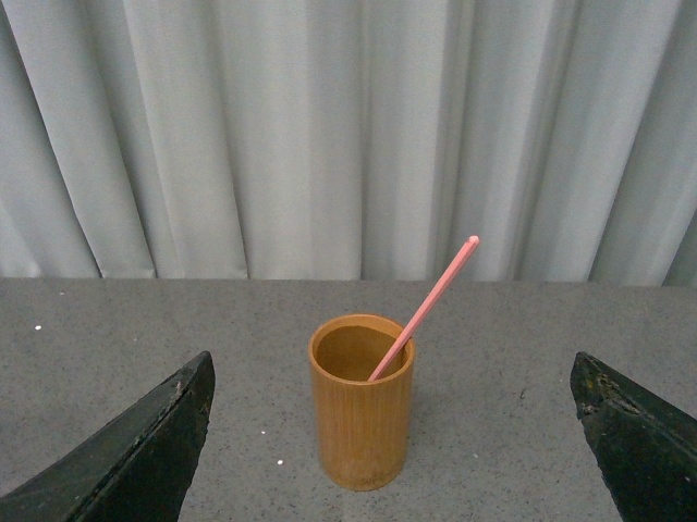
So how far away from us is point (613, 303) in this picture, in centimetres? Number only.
60.0

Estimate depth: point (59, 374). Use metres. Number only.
0.483

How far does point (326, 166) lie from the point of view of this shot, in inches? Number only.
22.0

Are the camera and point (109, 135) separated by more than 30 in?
No

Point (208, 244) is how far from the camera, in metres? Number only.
0.619

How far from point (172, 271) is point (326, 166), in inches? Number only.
11.4

